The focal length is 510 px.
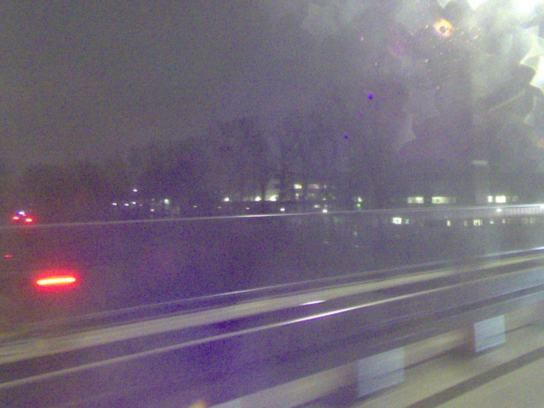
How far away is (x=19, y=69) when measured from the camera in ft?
11.9

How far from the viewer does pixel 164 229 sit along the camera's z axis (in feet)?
18.1

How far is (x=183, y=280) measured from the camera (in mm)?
62201

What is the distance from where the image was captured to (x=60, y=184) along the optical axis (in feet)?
12.3

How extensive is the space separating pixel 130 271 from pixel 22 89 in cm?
6961

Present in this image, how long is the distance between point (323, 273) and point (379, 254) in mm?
55641

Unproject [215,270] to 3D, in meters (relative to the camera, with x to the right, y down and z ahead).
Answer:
(-7.18, 8.31, 68.64)

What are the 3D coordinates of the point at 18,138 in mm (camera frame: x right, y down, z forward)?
(-1717, -431, 3649)

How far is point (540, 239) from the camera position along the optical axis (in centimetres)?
976

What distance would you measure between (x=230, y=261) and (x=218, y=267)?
379 cm

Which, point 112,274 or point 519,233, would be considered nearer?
point 519,233

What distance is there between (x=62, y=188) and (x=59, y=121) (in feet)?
1.48

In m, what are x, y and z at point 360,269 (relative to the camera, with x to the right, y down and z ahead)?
(12.07, 8.45, 69.09)

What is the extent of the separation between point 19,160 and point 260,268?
216ft

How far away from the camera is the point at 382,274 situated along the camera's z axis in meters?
63.6

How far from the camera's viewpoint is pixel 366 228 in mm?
7210

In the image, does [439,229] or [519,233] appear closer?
[439,229]

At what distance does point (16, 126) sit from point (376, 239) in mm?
4987

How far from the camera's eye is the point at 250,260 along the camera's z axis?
7497cm

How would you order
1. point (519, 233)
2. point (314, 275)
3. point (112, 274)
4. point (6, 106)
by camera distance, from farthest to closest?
point (112, 274)
point (314, 275)
point (519, 233)
point (6, 106)

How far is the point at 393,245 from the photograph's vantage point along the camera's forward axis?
23.9 feet

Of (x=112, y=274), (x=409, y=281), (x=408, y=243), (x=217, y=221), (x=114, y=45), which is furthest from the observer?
(x=112, y=274)

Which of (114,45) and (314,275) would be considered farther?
(314,275)
